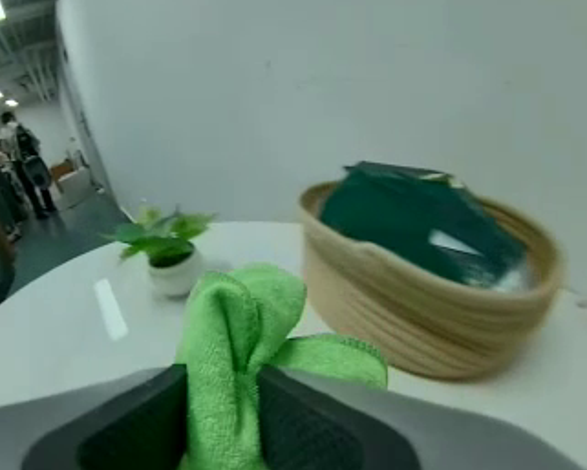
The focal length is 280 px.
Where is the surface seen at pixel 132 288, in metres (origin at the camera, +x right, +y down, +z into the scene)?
(-0.193, 0.067, 0.292)

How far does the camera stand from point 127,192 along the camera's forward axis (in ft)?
5.665

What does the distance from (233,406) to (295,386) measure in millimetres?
29

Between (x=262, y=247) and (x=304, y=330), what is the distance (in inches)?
5.58

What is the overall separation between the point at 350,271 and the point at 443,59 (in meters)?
0.229

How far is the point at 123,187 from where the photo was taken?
1.781 meters

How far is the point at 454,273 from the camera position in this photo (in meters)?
0.181

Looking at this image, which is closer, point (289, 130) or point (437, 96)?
point (437, 96)

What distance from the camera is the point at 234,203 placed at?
657 mm

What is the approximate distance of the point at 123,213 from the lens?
240.2 cm

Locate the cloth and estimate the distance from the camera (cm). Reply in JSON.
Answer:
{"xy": [231, 394], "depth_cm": 9.4}

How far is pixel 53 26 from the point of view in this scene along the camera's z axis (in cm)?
209.7

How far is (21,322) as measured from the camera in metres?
0.229

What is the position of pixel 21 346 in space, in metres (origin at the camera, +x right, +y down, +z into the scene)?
(-0.295, 0.131, 0.198)

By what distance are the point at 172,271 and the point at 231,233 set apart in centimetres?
14.8

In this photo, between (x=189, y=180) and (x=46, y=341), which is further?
(x=189, y=180)

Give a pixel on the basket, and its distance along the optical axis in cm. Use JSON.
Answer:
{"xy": [421, 322], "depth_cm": 17.9}

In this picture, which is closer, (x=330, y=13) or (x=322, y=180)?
(x=330, y=13)

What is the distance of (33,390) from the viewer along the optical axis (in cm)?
15.9
